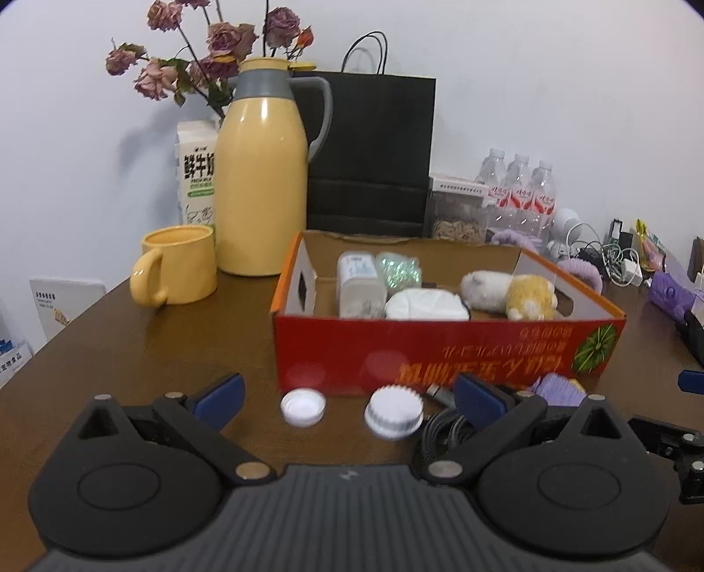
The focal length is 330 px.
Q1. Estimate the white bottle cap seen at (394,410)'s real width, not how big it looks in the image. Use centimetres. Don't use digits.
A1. four centimetres

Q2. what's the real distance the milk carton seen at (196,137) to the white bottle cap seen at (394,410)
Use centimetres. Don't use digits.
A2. fifty-one centimetres

